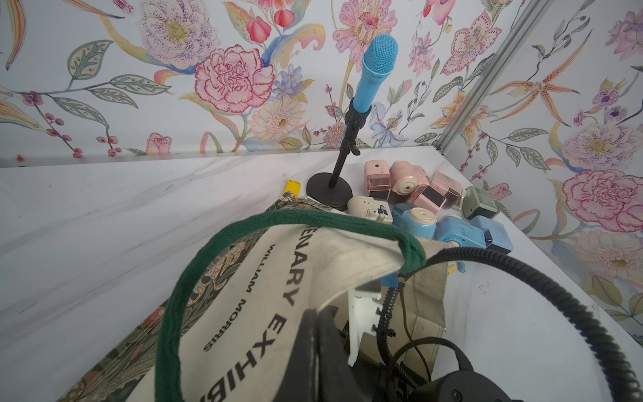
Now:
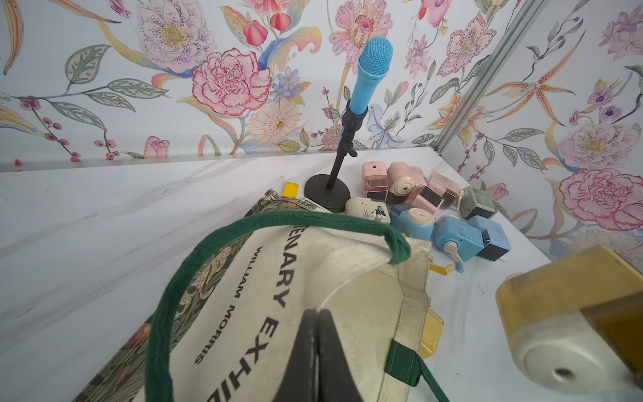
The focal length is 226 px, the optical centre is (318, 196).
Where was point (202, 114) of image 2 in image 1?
[205, 111]
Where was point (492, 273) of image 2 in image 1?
[494, 273]
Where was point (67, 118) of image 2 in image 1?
[69, 113]
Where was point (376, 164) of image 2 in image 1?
[378, 163]
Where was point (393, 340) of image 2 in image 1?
moved
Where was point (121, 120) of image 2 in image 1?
[124, 116]
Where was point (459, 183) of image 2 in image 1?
[462, 183]
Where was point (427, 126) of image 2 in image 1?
[430, 125]
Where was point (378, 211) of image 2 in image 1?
[380, 210]
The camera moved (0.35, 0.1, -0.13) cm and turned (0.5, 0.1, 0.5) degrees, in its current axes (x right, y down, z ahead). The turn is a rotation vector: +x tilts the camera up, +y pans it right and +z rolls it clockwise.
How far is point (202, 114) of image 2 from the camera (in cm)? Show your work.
Match in image 1: (205, 111)
Lens distortion: small
With the camera's turn undone = (205, 111) rotated by (-0.5, -0.1, -0.5) degrees = (204, 114)
Shift in x = 204 - 202 = 2 px, too small to triangulate
Depth by eye ≈ 48.3 cm
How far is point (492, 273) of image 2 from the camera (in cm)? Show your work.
Match in image 1: (494, 273)
Lens distortion: small
With the camera's turn undone = (494, 273) rotated by (-0.5, -0.1, -0.5) degrees = (495, 274)
Shift in x = 495 - 492 = 3 px, too small to triangulate
Depth by eye ≈ 49.6 cm
